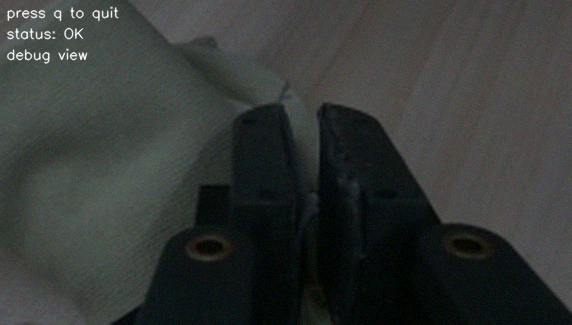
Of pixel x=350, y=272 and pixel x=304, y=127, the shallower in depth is pixel x=350, y=272.
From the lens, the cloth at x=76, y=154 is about 9.5 cm away.
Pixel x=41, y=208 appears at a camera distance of 9.3 cm.
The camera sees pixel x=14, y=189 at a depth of 9.3 cm.
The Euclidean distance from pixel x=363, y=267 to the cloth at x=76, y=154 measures 5.1 cm.
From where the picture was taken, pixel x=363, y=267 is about 7.6 cm away.
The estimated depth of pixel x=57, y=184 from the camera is 9.4 cm.
